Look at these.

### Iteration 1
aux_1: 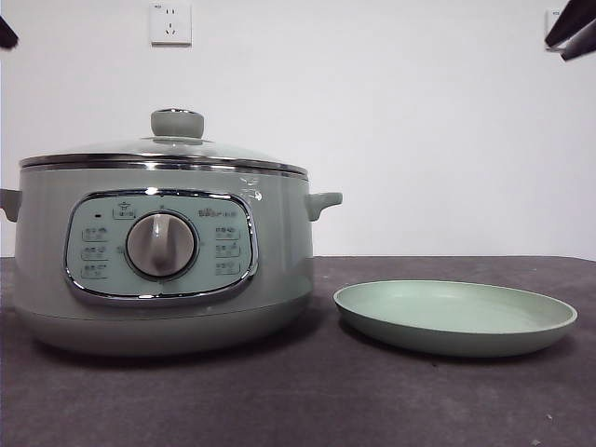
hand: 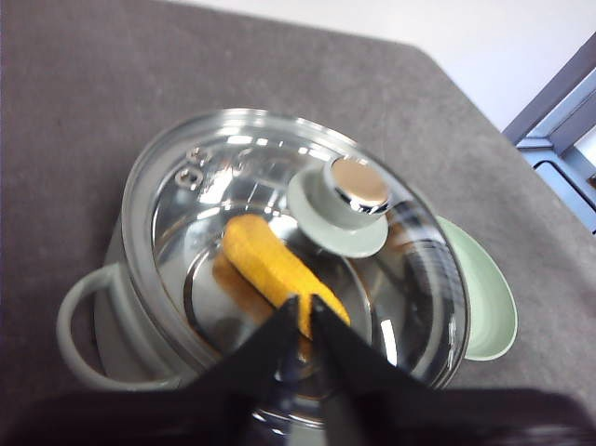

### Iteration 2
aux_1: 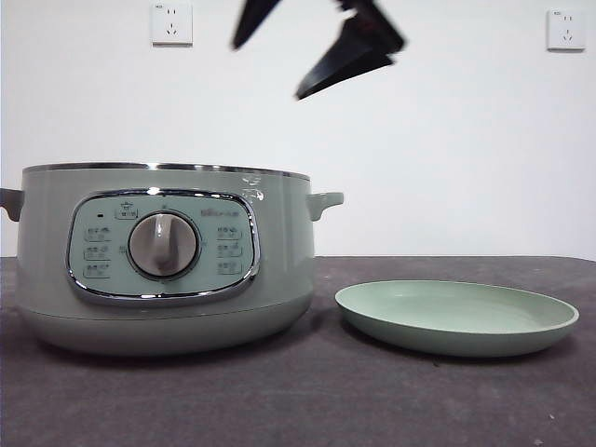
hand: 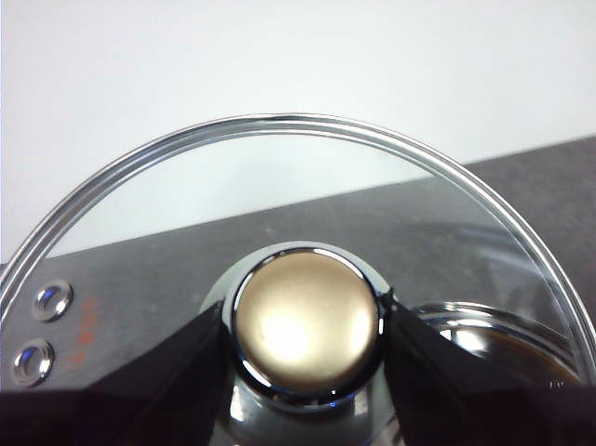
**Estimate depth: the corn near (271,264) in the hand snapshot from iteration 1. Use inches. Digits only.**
12.8

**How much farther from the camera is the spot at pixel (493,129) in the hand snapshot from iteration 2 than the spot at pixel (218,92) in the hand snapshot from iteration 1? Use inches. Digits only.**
10.5

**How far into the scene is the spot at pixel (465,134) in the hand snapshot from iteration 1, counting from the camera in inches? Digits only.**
32.7

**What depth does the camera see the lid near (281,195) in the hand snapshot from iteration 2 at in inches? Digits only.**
32.1

